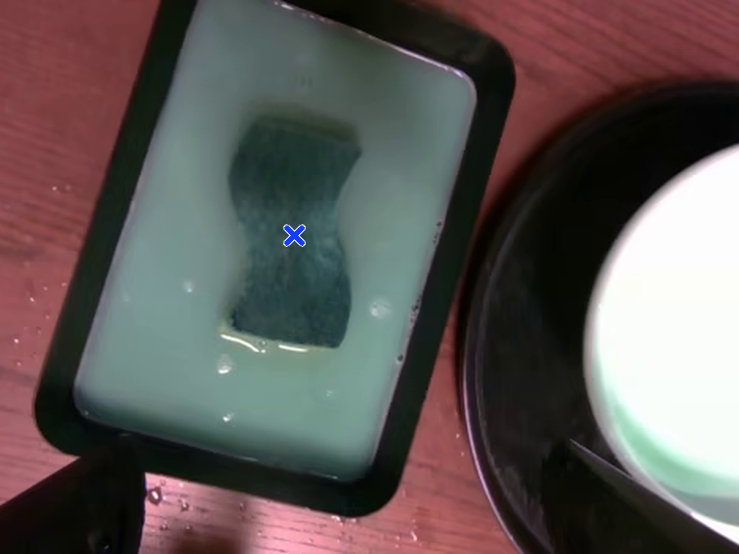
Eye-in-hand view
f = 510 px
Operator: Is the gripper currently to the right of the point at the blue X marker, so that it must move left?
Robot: Yes
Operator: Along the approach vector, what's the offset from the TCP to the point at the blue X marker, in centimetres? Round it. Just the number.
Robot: 19
